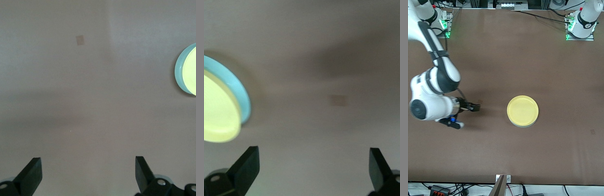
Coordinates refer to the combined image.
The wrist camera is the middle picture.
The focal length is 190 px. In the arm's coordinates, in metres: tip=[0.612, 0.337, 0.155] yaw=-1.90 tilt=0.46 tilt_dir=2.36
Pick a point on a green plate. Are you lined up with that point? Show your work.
Green plate: pixel (241, 91)
Going straight down, the gripper lands at: (341, 72)
Gap right in the image: about -0.182 m
Gap up in the image: about -0.051 m
Image right, in the arm's axes = (cos(yaw), sin(yaw)) = (cos(-1.90), sin(-1.90)) = (-0.323, -0.946)
Image up, in the arm's axes = (-sin(yaw), cos(yaw)) = (0.946, -0.323)
Move = gap right * image right + gap up * image up = -0.182 * (-0.323, -0.946) + (-0.051) * (0.946, -0.323) = (0.011, 0.189) m
Target = tip + move = (0.612, 0.337) + (0.011, 0.189) = (0.623, 0.526) m
Distance to move = sqrt(0.011^2 + 0.189^2) = 0.189 m
Lined up (within 0.02 m)? 0.189 >= 0.02, so no
